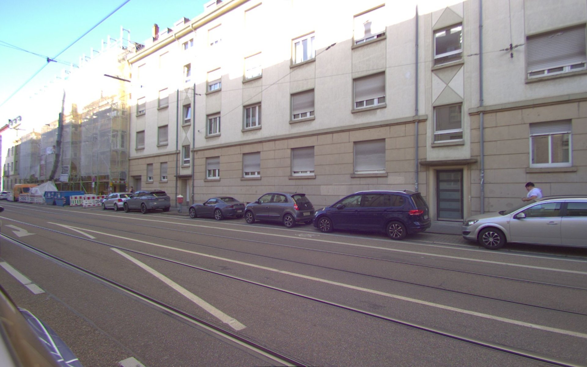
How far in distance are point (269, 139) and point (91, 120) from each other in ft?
80.9

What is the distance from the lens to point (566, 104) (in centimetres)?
1065

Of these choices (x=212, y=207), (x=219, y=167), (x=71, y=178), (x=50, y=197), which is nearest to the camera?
(x=212, y=207)

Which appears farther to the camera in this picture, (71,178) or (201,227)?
(71,178)

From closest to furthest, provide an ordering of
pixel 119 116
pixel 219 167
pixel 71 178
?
1. pixel 219 167
2. pixel 119 116
3. pixel 71 178

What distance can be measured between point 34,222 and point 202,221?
794cm

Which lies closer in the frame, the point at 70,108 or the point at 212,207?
the point at 212,207

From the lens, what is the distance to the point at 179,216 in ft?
63.1

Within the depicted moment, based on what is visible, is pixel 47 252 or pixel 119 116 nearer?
pixel 47 252

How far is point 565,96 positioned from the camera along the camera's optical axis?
10.6 metres

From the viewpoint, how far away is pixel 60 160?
38.7 m

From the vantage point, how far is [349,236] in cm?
1115

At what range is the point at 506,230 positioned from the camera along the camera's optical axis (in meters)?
8.42

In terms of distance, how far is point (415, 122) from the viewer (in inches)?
543

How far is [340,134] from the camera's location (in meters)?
16.2

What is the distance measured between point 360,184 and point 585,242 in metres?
8.77

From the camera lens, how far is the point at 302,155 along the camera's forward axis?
17934mm

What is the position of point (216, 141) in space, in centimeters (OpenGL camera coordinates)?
(-537, 293, -2259)

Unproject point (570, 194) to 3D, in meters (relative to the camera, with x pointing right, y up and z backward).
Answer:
(7.97, -0.33, -8.63)

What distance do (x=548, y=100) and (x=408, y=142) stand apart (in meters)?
4.98

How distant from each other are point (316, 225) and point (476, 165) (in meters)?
6.86

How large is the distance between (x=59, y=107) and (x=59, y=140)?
505cm

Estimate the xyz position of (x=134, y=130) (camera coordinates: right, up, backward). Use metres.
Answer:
(-15.61, 5.11, -30.77)
